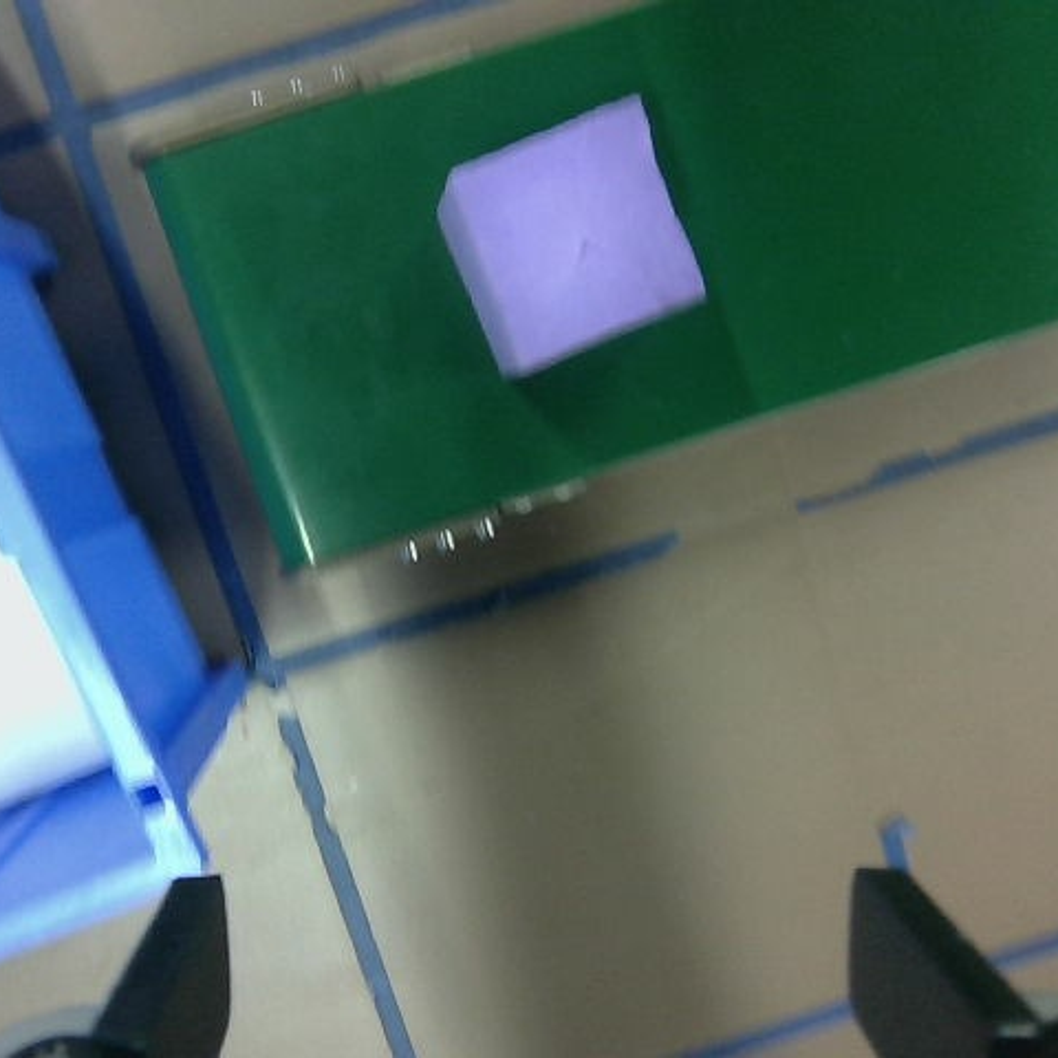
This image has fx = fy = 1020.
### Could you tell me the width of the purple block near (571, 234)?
Around 7.2 cm.

